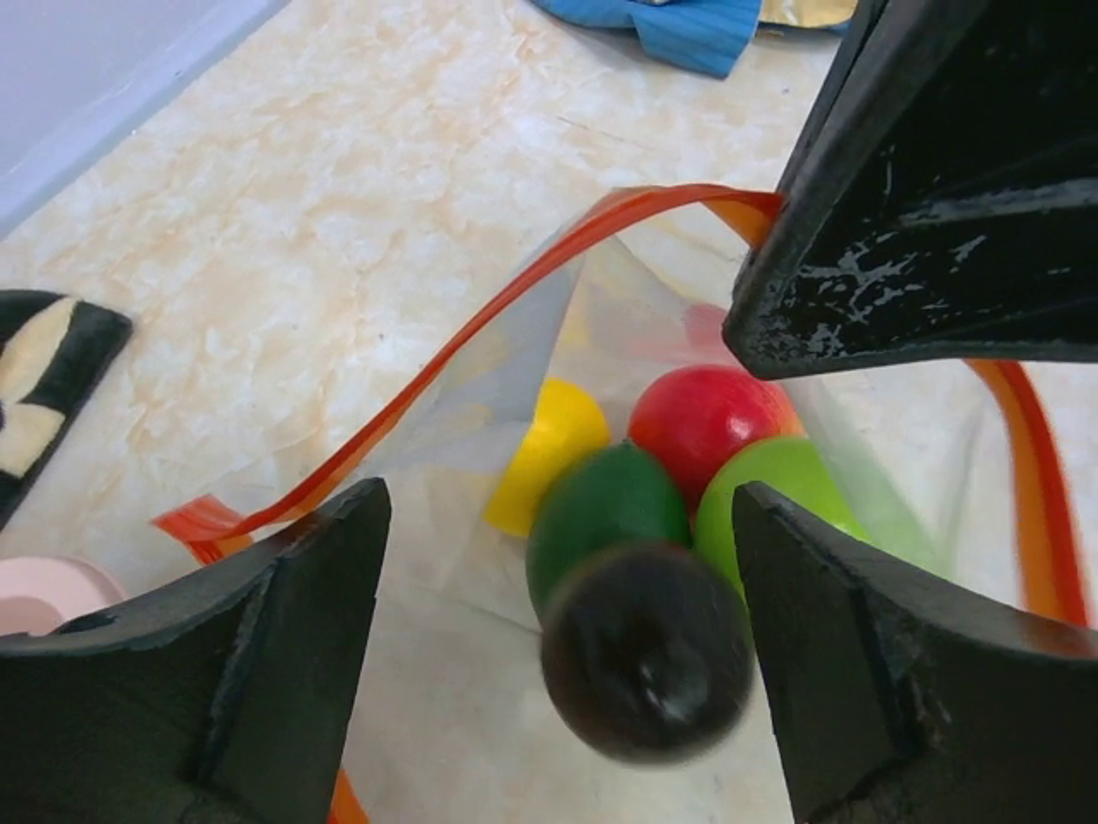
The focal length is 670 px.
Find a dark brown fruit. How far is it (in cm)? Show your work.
Pixel: (645, 636)
Endpoints: (646, 543), (646, 763)
Span in pixels = 763 − 543 = 220 px
Actual span ≈ 5.8 cm
Distance from the camera = focal length × actual span ÷ span in pixels = 670 × 5.8 ÷ 220 = 17.7 cm
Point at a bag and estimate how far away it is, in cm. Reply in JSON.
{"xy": [458, 737], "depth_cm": 30.0}
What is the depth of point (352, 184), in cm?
42.3
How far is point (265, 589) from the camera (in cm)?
9.0
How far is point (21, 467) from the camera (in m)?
0.344
